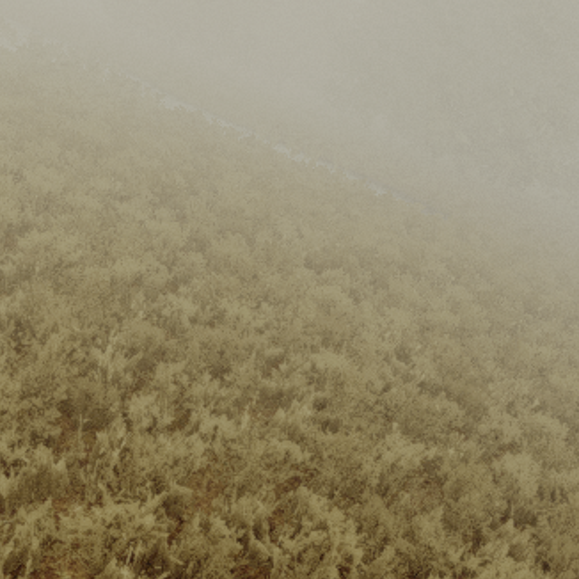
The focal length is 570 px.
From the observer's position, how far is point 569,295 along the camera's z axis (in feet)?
51.3

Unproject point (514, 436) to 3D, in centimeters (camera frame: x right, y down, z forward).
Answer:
(269, 174, 675)

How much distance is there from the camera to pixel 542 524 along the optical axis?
531cm

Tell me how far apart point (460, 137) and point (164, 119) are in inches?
799

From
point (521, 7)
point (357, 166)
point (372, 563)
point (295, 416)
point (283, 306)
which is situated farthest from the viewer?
point (521, 7)

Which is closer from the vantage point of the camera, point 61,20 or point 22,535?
point 22,535

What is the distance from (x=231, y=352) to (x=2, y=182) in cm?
436

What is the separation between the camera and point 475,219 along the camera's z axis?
2298 cm

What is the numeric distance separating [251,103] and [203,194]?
836 inches

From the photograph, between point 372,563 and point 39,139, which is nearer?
point 372,563

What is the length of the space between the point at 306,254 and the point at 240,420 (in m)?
5.56

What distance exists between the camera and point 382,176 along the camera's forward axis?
2549 centimetres

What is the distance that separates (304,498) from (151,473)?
1245 mm

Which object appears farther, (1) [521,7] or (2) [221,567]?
(1) [521,7]

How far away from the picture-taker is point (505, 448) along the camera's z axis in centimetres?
726

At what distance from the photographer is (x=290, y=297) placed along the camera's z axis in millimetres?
8451

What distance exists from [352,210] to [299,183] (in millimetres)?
1584

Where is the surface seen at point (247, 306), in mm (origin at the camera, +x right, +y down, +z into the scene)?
(-515, 200, 7251)

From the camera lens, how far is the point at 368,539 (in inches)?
183

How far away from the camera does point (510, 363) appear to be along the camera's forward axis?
28.7 ft

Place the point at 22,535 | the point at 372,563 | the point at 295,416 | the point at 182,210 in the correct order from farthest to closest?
the point at 182,210 > the point at 295,416 > the point at 372,563 > the point at 22,535

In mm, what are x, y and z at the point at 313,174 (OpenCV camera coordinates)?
(789, -3643, 17794)
